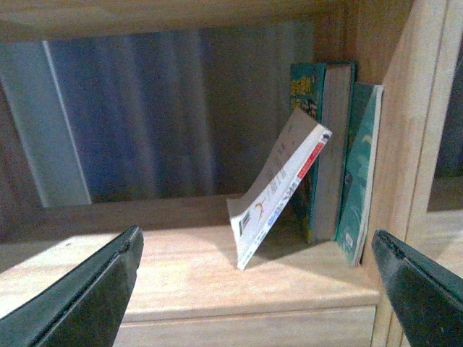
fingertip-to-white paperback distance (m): 0.275
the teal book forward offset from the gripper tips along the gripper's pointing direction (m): 0.218
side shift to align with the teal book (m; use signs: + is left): -0.143
